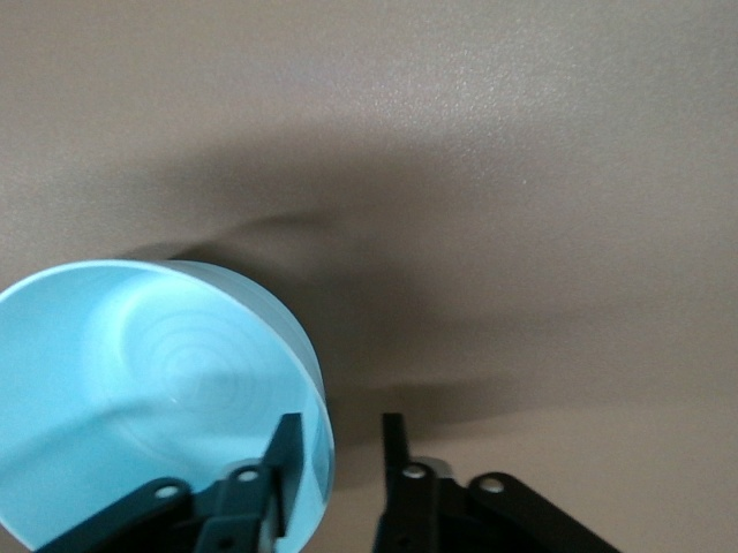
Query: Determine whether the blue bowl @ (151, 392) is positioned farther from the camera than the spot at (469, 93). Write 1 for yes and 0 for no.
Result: 1
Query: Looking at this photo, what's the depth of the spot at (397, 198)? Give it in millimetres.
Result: 161 mm
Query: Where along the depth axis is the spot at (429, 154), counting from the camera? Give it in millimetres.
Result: 155 mm
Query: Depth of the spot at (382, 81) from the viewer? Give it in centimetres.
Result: 15.0 cm
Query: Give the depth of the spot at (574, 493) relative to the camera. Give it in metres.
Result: 0.190 m
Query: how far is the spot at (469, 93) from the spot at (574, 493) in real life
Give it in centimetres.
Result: 16.9 cm
